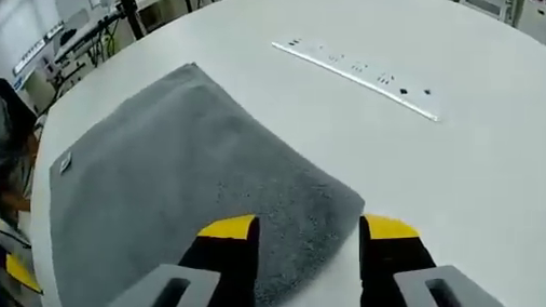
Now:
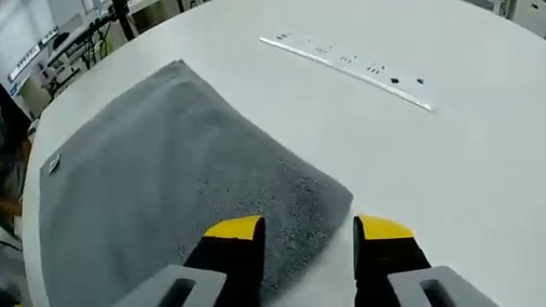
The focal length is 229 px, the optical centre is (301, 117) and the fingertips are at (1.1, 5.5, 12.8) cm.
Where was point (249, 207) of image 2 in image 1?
[269, 211]
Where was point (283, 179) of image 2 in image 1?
[301, 186]
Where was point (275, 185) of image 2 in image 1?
[294, 191]
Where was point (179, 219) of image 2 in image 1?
[199, 222]
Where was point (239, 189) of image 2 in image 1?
[259, 194]
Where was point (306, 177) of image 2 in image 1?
[323, 185]
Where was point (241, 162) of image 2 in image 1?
[260, 168]
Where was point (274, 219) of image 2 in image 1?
[293, 223]
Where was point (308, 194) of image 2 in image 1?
[324, 200]
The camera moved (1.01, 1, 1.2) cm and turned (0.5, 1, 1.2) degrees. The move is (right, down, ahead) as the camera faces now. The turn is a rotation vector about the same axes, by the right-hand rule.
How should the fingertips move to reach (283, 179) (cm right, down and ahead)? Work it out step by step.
In image 1: (301, 186)
Lens distortion: too large to triangulate
Depth ≈ 17.5 cm
Right of the camera ≈ -1.5 cm
Down from the camera ≈ 4.9 cm
Offset = (right, down, depth) − fingertips = (-1.5, 4.9, 17.5) − (1.1, 5.5, 12.8) = (-2.6, -0.6, 4.7) cm
If I closed now, would that point be between the fingertips? no
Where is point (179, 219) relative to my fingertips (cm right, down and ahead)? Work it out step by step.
In image 1: (199, 222)
Lens distortion: too large to triangulate
Depth ≈ 15.8 cm
Right of the camera ≈ -10.3 cm
Down from the camera ≈ 8.6 cm
Offset = (right, down, depth) − fingertips = (-10.3, 8.6, 15.8) − (1.1, 5.5, 12.8) = (-11.4, 3.1, 3.0) cm
If I closed now, would that point be between the fingertips? no
